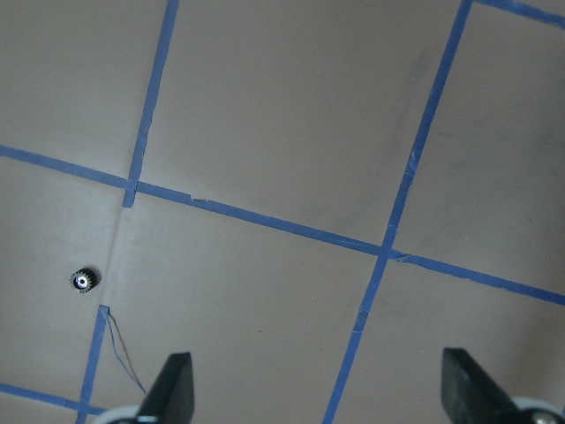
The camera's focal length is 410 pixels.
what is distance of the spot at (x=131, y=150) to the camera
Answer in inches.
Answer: Roughly 14.7 inches.
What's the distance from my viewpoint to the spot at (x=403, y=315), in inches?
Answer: Approximately 15.9 inches.
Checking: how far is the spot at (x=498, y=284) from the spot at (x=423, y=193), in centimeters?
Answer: roughly 11.9 centimeters
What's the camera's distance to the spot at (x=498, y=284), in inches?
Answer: 15.7 inches or so.
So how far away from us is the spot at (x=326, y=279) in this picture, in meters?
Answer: 0.397 meters or so.
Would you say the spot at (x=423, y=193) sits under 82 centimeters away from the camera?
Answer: Yes.
